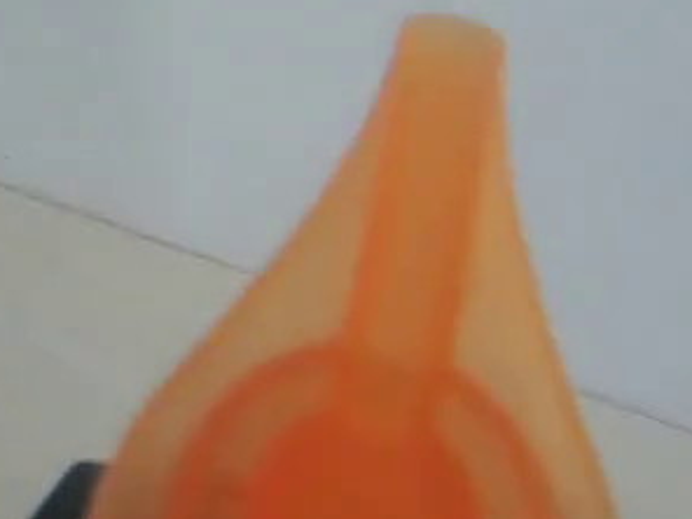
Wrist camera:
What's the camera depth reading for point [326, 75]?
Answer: 469 mm
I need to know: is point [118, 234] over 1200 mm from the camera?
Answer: No
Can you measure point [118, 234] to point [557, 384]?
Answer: 223 mm
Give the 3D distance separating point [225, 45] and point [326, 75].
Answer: 43 mm
